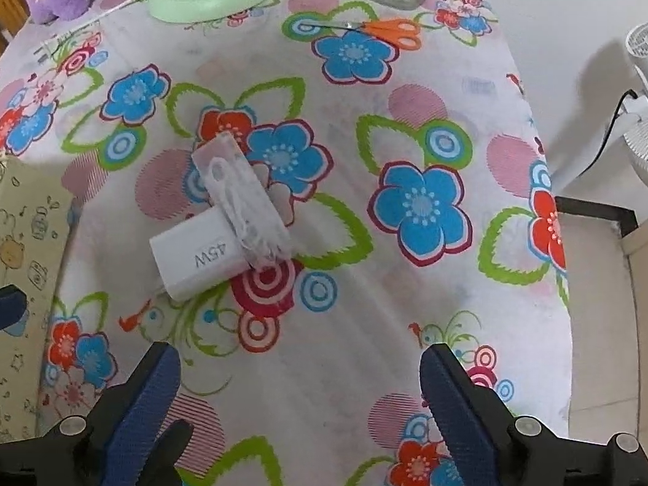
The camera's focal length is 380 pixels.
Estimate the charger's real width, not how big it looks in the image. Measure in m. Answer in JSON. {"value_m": 0.056}
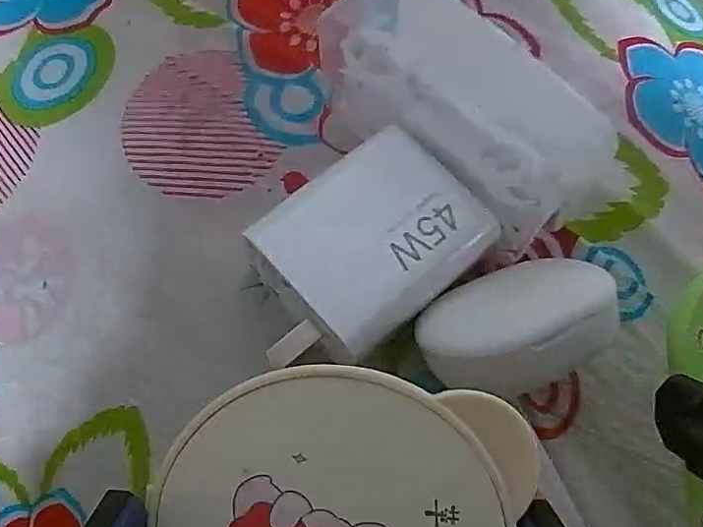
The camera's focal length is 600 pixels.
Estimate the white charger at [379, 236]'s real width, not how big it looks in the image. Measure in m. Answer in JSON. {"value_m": 0.058}
